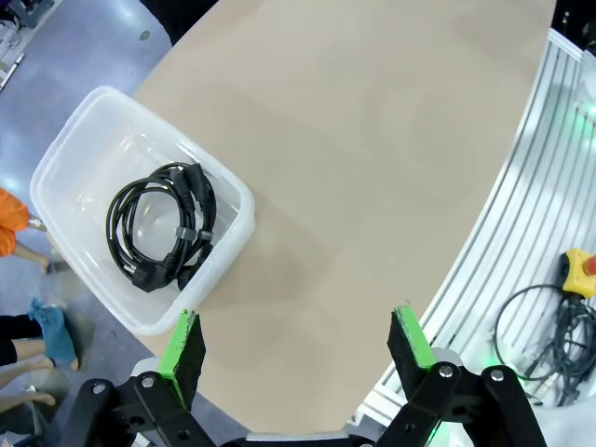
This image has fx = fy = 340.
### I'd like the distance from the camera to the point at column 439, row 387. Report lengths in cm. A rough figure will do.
Roughly 9 cm from the viewpoint.

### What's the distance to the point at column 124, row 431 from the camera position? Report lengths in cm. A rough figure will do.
9 cm.

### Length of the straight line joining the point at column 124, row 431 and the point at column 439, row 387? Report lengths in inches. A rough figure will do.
I'd say 4 in.

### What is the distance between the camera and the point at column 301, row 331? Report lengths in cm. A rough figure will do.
43 cm, roughly.

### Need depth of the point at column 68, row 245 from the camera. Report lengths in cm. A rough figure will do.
37 cm.

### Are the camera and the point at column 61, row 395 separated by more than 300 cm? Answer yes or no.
No.

